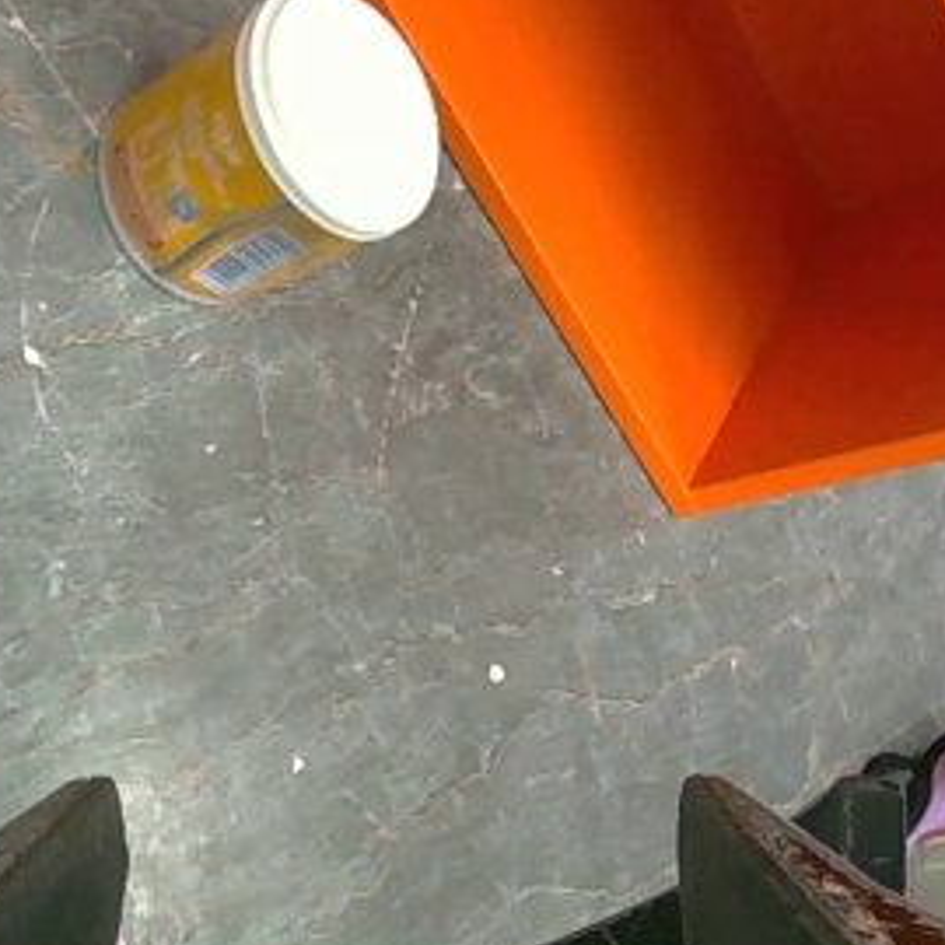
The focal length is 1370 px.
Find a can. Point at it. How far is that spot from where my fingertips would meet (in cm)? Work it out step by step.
Where the fingertips would meet: pixel (394, 808), depth ≈ 14.9 cm
Can: pixel (281, 152), depth ≈ 33.9 cm
Ahead = object depth - fingertip depth = 33.9 - 14.9 = 19.0 cm
Right of the fingertips ≈ -3.1 cm
Down from the fingertips ≈ -13.8 cm
Distance = √(ahead² + right² + down²) = √(19.0² + (-3.1)² + (-13.8)²) = 23.7 cm
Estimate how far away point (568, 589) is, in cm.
51.5
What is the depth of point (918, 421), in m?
0.50
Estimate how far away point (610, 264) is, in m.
0.54
